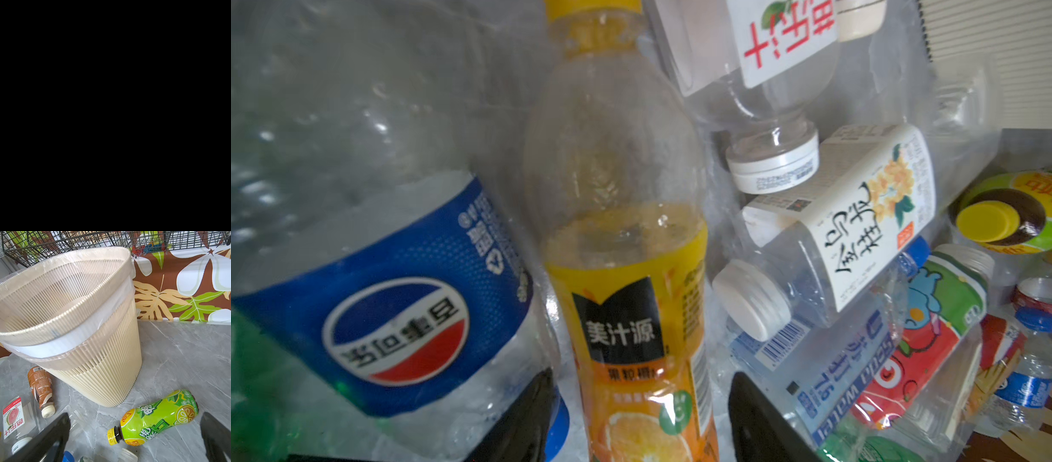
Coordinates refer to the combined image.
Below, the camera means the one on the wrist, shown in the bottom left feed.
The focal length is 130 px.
The lateral move that lines the hand up with the lime-green bottle at <159, 417> is 5.4 cm to the right.
The lime-green bottle at <159, 417> sits 27.6 cm from the camera.
